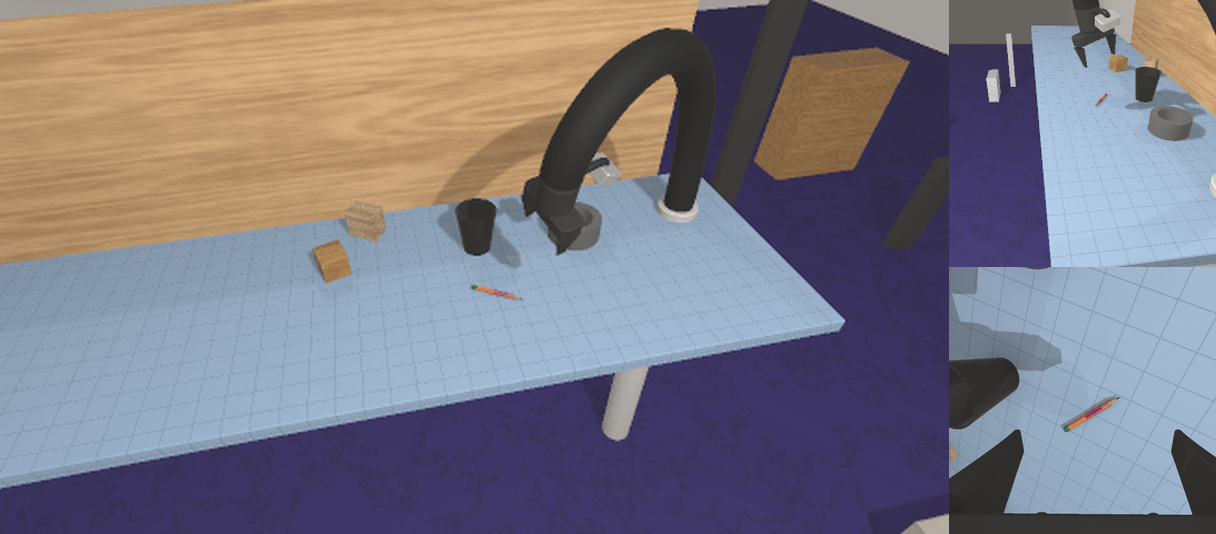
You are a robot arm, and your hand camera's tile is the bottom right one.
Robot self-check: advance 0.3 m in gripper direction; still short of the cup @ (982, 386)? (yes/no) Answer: no
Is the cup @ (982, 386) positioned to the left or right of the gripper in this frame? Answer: left
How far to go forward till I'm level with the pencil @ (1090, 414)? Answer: 0.155 m
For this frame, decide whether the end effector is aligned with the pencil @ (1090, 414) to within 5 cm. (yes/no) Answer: no
